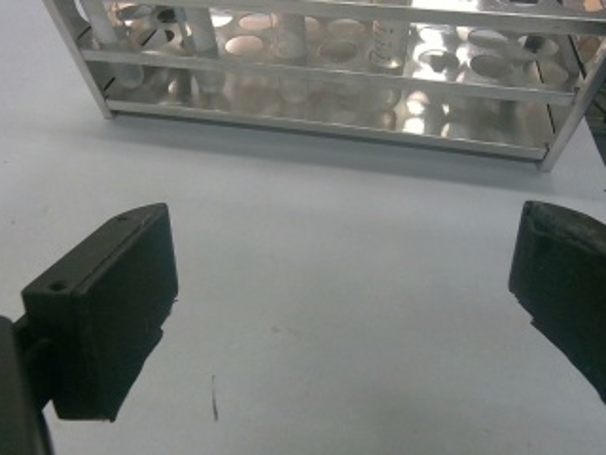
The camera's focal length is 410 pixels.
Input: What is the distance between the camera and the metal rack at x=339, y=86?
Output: Approximately 19.7 centimetres.
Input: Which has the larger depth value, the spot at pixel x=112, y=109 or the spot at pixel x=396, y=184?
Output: The spot at pixel x=112, y=109.
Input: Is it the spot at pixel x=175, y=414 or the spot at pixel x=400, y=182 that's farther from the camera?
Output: The spot at pixel x=400, y=182.
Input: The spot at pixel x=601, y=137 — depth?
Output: Approximately 123.8 centimetres.
